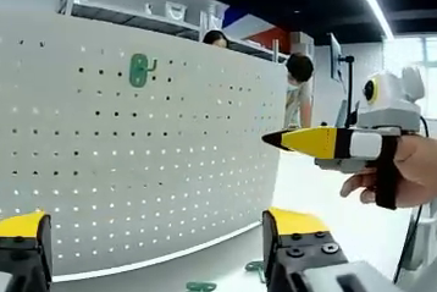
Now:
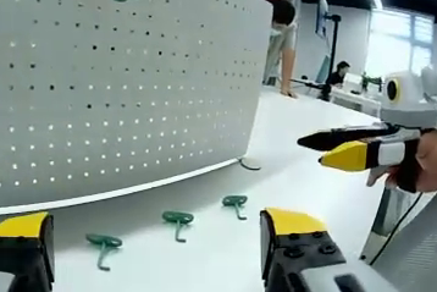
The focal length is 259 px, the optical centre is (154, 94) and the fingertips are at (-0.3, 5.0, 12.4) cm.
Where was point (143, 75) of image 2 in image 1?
[163, 155]
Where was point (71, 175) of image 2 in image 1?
[96, 250]
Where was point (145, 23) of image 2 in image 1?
[163, 106]
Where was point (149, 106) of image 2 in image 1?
[170, 184]
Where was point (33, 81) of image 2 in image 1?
[56, 167]
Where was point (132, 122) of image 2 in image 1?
[154, 200]
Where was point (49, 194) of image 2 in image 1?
[73, 266]
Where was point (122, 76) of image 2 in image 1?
[143, 157]
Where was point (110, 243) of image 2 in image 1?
out of view
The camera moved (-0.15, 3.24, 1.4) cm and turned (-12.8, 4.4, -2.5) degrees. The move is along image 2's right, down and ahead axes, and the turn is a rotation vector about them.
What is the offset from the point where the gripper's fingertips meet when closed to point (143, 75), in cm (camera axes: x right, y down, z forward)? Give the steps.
In image 1: (163, 155)
Lens distortion: too large to triangulate
Depth by eye: about 36.8 cm
Right of the camera = (x - centre x) * depth / focal length = (143 - 154) * 36.8 / 259 = -1.6 cm
Down from the camera = (y - centre y) * depth / focal length = (75 - 94) * 36.8 / 259 = -2.7 cm
From the fingertips = (right, down, depth) - fingertips = (-1.6, -2.7, 36.8) - (-0.3, 5.0, 12.4) = (-1.3, -7.7, 24.4) cm
Between the fingers? no
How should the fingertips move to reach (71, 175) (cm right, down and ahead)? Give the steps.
In image 1: (96, 250)
Lens distortion: too large to triangulate
Depth by eye: about 34.1 cm
Right of the camera: about -11.9 cm
Down from the camera: about 11.5 cm
From the fingertips = (right, down, depth) - fingertips = (-11.9, 11.5, 34.1) - (-0.3, 5.0, 12.4) = (-11.6, 6.5, 21.7) cm
Between the fingers? no
